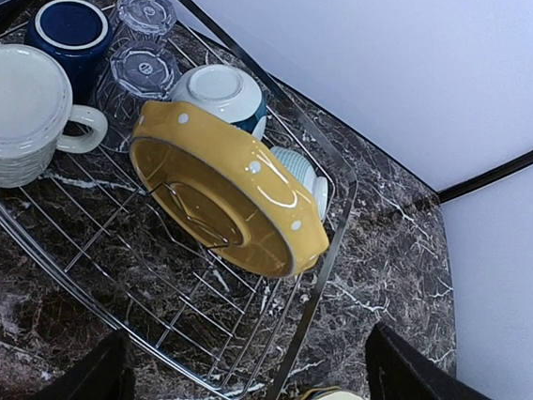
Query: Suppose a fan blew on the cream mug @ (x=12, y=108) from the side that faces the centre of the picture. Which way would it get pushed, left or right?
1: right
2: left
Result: 2
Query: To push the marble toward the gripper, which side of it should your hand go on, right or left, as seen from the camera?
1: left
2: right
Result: 1
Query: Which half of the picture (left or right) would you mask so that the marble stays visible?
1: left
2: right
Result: 2
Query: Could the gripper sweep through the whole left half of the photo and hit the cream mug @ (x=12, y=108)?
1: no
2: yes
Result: 2
